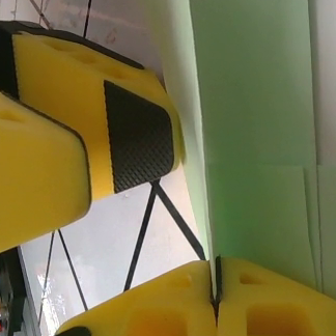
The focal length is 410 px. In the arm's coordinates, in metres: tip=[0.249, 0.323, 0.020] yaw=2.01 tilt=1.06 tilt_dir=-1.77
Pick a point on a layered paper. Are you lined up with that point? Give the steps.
Layered paper: at (260, 86)
Going straight down, the gripper lands at: (254, 275)
Error right in the picture ≈ 0.009 m
Error up in the picture ≈ 0.045 m
Picture right, in the arm's axes = (cos(yaw), sin(yaw)) = (cos(2.01), sin(2.01)) = (-0.425, 0.905)
Picture up, in the arm's axes = (-sin(yaw), cos(yaw)) = (-0.905, -0.425)
Move = error right × picture right + error up × picture up = 0.009 × (-0.425, 0.905) + 0.045 × (-0.905, -0.425) = (-0.045, -0.011) m
Goal = tip + move = (0.249, 0.323) + (-0.045, -0.011) = (0.204, 0.312) m
Length of the move = √((-0.045)² + (-0.011)²) = 0.046 m
Lined up (within 0.02 m)? 0.046 ≥ 0.02, so no
